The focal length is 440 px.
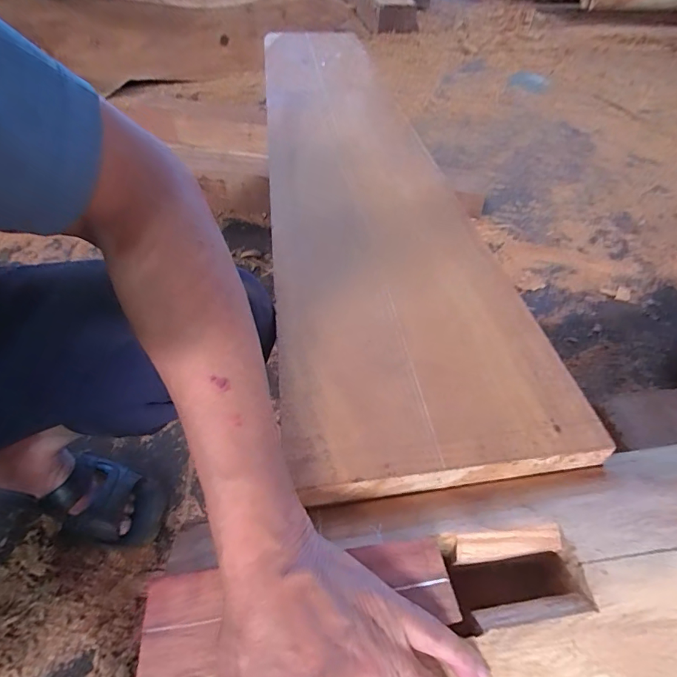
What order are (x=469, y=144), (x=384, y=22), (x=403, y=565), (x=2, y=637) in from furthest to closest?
1. (x=384, y=22)
2. (x=469, y=144)
3. (x=2, y=637)
4. (x=403, y=565)

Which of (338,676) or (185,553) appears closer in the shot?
(338,676)

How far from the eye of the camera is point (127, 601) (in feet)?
1.829

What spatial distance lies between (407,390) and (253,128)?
3.422 feet

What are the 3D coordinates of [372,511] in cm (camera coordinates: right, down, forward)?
(2.5, 12.9, 32.5)

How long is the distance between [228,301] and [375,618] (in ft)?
0.641

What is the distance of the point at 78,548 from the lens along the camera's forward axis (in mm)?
598

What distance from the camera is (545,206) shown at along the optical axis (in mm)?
1254

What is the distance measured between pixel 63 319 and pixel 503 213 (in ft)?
3.752

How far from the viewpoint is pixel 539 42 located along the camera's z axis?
2.314m

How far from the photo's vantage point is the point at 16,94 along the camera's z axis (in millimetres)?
208

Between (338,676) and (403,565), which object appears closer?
(338,676)

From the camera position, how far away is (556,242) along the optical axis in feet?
3.725

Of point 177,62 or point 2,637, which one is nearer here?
point 2,637

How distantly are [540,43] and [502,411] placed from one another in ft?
8.875

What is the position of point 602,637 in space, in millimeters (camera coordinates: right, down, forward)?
(154, 175, 256)

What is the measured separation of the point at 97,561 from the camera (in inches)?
23.15

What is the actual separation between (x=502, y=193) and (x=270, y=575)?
1308mm

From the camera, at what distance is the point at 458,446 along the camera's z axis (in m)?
0.337

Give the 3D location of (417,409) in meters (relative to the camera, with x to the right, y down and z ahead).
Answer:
(0.065, 0.059, 0.361)

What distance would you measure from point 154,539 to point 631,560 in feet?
1.860

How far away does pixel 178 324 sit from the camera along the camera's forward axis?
0.249 metres

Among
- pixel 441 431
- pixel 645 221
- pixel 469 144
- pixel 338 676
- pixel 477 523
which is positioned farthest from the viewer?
pixel 469 144
